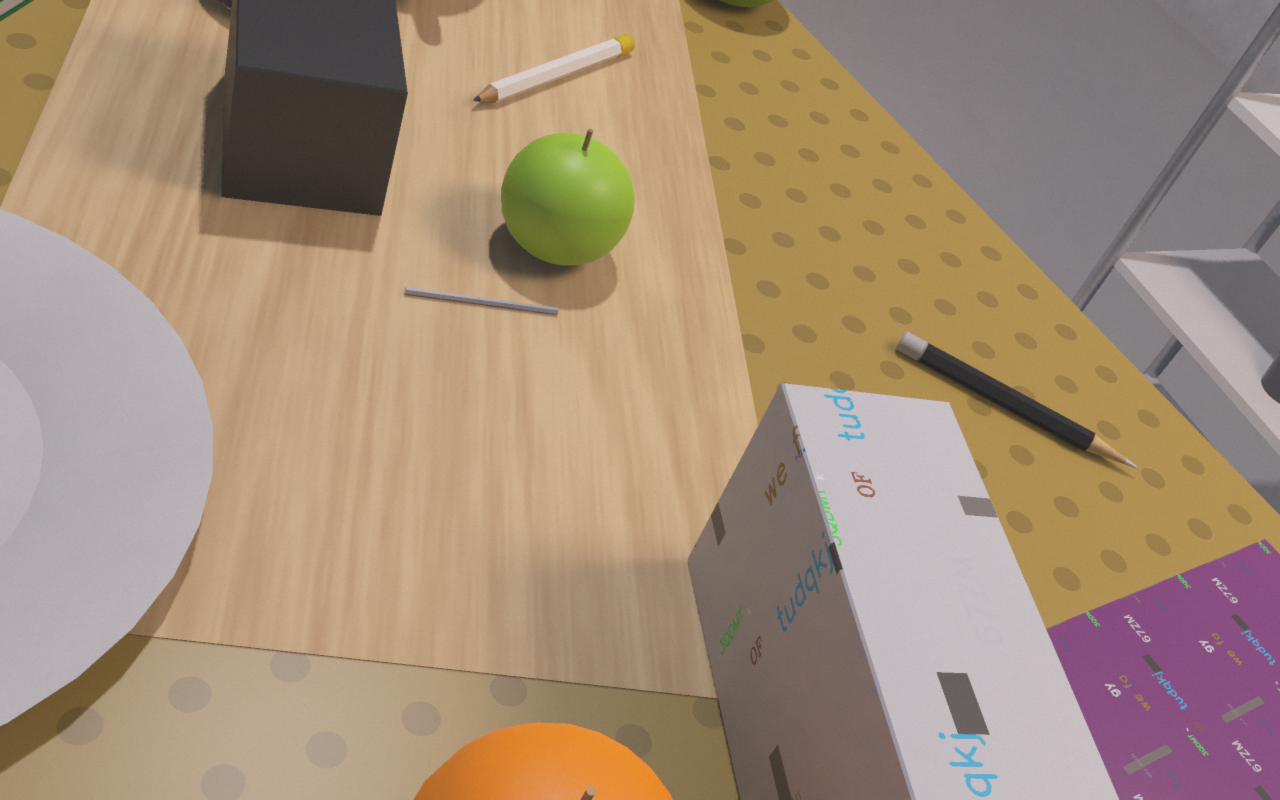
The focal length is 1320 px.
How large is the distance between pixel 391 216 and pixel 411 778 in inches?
10.83

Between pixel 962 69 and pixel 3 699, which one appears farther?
pixel 962 69

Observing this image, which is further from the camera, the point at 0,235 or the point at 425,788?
the point at 0,235

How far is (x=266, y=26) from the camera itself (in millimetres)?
548

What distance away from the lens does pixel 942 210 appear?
29.35 inches

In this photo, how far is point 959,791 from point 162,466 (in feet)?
0.90

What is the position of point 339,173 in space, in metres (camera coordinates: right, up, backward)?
(-0.129, 0.097, -0.569)

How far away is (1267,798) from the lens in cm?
47.1

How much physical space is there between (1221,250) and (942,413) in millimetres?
1325

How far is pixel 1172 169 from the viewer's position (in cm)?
144.3

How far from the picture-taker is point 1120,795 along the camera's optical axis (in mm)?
451

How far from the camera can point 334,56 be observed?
1.798 feet

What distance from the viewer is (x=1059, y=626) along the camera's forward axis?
50.0cm

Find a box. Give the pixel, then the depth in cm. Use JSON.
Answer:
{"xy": [312, 103], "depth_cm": 54.2}

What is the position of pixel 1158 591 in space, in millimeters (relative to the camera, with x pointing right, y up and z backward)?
(208, -77, -531)

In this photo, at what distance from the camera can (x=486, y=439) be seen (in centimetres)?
51.6

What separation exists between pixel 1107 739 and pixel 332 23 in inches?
16.51

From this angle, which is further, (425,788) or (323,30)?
(323,30)
